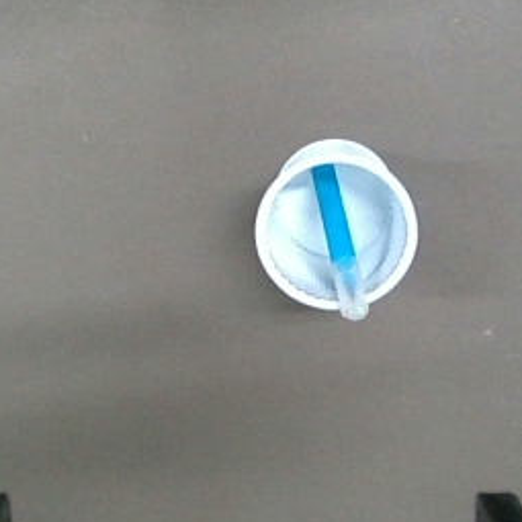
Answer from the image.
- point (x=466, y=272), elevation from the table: 0.0 centimeters
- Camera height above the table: 54.0 centimeters
